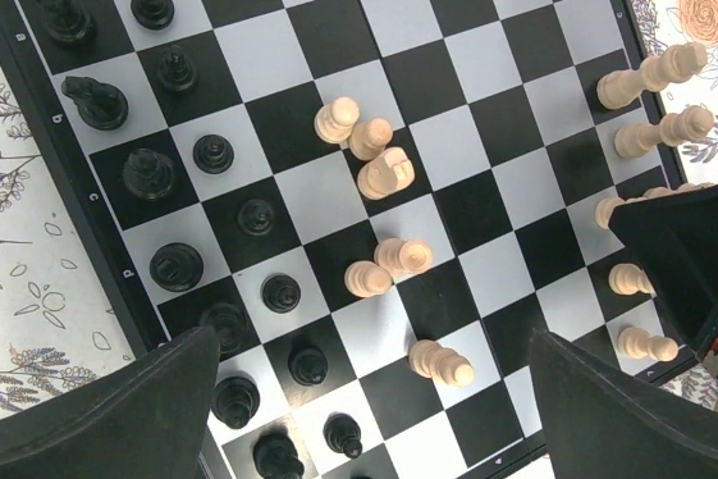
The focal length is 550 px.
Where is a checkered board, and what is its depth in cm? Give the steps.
Location: (470, 45)
Opposite edges: (107, 290), (635, 43)
Span in the image = √((635 − 107)² + (290 − 43)²) = 583 px
Real span ≈ 27.6 cm
Depth = focal length × real span ÷ span in the image = 550 × 27.6 ÷ 583 = 26.0 cm
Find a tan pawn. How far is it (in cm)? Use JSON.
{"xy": [338, 115], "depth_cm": 21.1}
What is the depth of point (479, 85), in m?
0.256
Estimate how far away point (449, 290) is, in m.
0.253
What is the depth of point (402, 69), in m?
0.245
